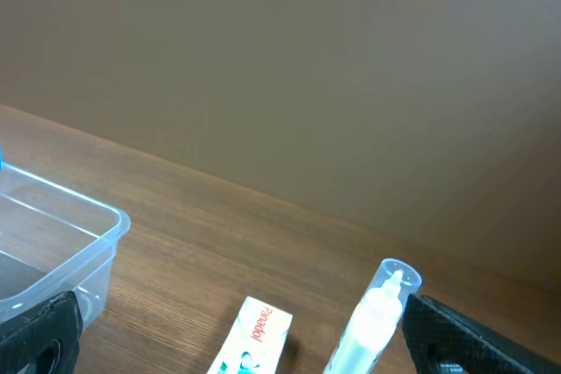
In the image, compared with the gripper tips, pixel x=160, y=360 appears lower.
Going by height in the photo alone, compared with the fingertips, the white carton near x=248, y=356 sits lower.
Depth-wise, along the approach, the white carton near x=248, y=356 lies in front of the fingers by 12.3 cm.
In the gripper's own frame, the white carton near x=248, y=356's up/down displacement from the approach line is 17.4 cm down.
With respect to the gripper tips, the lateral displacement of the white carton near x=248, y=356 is 0.3 cm left.
